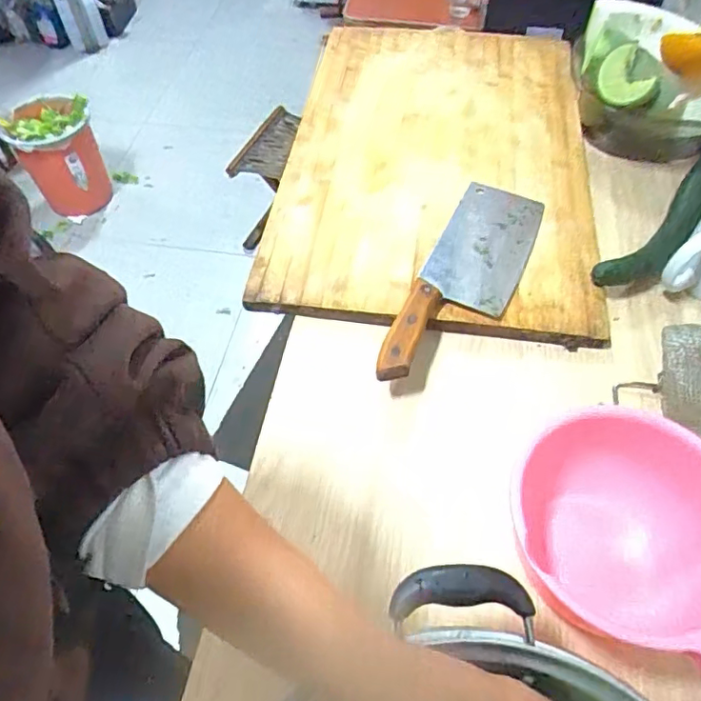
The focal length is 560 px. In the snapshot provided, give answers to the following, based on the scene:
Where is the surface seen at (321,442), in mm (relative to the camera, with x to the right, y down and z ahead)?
(-25, 78, 479)

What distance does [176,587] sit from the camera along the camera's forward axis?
250mm

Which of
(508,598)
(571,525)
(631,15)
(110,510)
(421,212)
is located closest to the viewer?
(110,510)

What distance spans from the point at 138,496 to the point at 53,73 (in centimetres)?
255.1

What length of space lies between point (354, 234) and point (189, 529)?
17.79 inches

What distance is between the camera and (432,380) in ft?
1.769

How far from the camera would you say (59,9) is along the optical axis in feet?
6.890

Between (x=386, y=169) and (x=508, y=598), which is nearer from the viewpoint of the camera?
(x=508, y=598)

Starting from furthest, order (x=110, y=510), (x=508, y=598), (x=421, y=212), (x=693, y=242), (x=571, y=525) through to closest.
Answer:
(x=421, y=212) > (x=693, y=242) > (x=571, y=525) > (x=508, y=598) > (x=110, y=510)

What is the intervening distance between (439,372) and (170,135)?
5.727 ft

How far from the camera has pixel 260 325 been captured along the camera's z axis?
59.50 inches

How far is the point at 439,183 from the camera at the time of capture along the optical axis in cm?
66.8

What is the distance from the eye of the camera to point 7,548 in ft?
0.531

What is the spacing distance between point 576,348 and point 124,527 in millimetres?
465

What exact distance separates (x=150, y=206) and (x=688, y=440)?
1.623 meters

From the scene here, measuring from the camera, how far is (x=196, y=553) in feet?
0.796

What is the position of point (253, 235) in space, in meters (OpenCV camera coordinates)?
(-0.282, -0.334, 1.634)

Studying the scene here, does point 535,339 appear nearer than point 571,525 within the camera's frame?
No

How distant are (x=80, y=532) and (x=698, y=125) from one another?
0.777 meters

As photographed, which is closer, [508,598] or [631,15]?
[508,598]

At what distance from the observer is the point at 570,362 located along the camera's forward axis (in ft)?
1.837

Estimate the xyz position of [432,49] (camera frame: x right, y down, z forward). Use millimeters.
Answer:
(126, -460, 857)

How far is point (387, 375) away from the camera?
1.630 ft
